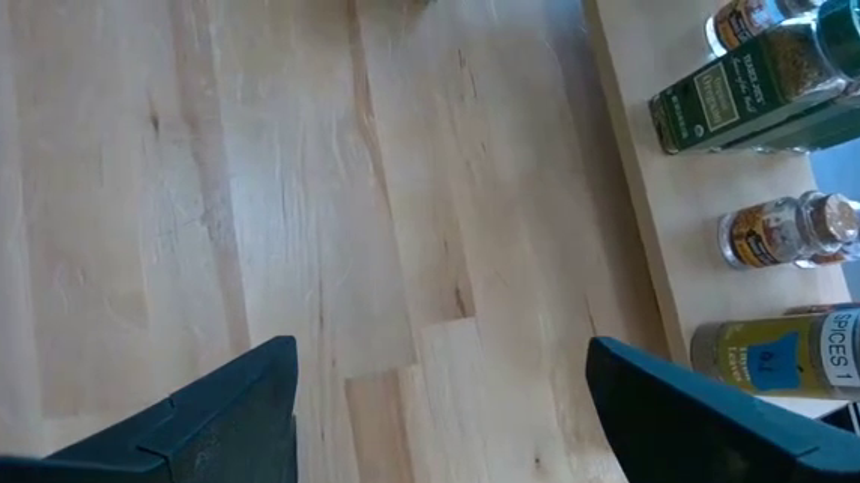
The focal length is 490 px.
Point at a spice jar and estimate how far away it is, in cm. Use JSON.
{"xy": [785, 230], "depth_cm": 29.2}
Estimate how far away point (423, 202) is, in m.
0.291
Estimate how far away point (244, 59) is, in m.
0.263
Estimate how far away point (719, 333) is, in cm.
28.5
